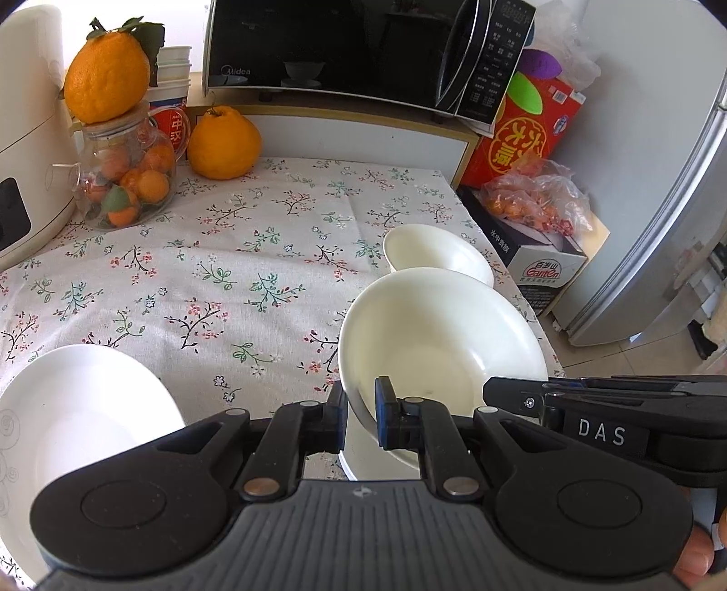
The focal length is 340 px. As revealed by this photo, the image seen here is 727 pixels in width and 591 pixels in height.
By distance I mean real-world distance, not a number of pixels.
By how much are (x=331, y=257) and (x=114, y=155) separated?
0.265 metres

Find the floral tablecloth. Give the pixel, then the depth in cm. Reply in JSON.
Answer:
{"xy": [227, 273], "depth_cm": 29.8}

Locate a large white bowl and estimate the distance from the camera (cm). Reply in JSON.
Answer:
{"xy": [441, 337], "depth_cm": 19.1}

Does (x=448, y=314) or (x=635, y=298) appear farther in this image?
(x=635, y=298)

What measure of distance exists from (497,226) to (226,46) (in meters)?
0.595

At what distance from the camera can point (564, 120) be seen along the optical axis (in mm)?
593

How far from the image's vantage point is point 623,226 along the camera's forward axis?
58.5cm

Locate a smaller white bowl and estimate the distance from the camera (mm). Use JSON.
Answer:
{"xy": [436, 250], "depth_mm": 357}

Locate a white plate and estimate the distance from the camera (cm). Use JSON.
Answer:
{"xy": [77, 409], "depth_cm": 16.2}

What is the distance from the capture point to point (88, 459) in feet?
0.496

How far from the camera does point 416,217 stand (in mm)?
434

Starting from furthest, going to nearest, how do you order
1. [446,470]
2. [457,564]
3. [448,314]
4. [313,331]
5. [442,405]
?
[313,331], [448,314], [442,405], [446,470], [457,564]

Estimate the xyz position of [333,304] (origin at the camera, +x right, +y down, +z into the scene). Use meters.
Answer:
(-0.025, -0.004, 0.304)

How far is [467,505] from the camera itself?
0.054 meters

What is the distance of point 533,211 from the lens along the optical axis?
2.047ft

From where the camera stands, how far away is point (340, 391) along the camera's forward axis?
12.9 cm

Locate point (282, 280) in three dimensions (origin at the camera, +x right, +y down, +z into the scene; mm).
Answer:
(-73, -26, 309)

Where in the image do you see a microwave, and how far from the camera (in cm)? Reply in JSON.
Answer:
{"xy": [364, 46], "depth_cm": 34.9}

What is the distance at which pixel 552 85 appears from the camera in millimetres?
516

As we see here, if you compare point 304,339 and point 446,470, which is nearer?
point 446,470

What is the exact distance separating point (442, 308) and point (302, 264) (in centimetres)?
17.2

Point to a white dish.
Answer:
(359,459)

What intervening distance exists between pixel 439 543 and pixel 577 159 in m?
0.925
